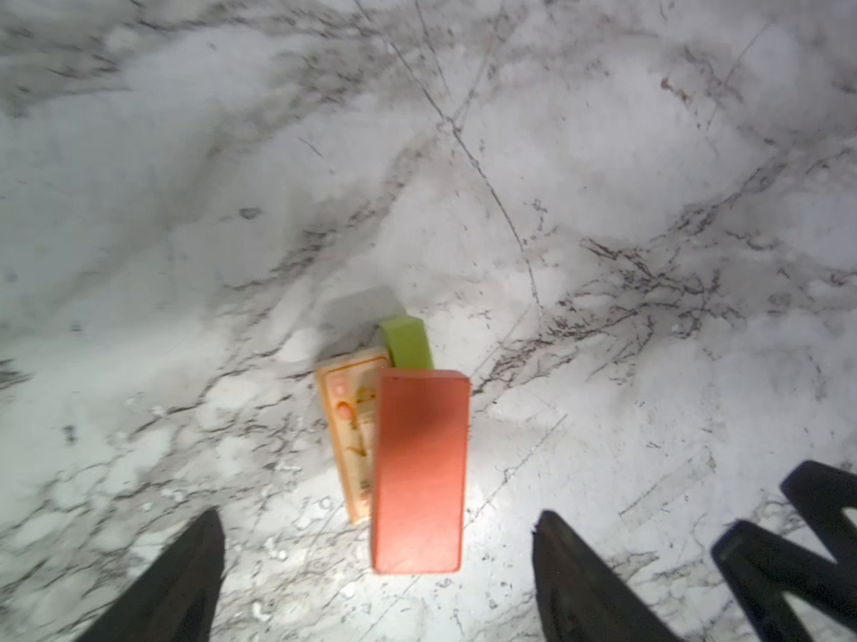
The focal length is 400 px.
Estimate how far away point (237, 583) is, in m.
0.18
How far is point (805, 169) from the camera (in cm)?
21.0
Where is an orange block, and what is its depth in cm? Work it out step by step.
Position in the image: (424, 398)
Edge pixels: (416, 573), (425, 370)
Size in pixels = sqrt((425 - 416)**2 + (573 - 370)**2) = 203 px
True size ~ 6.1 cm
Distance = focal length * true size / size in pixels = 400 * 6.1 / 203 = 12.0 cm
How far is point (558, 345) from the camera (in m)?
0.20
